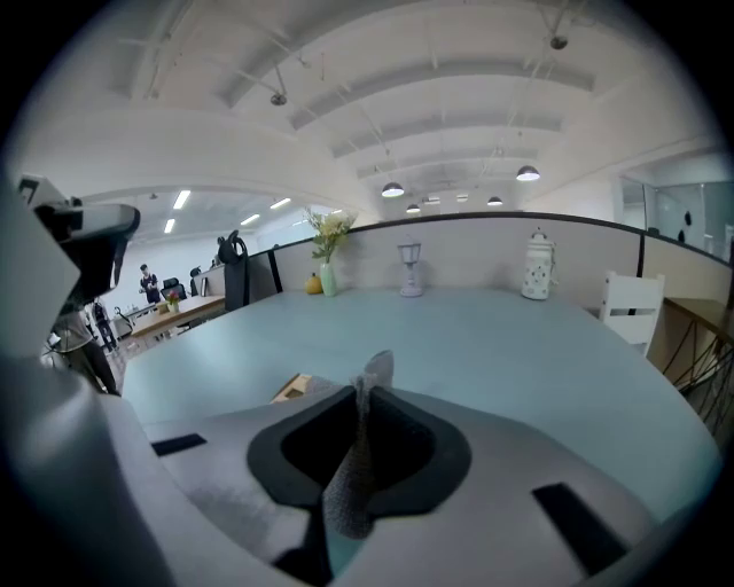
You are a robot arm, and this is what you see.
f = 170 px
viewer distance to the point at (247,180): 1.97 metres.
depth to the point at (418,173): 4.71 metres.
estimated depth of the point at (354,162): 4.09 metres.
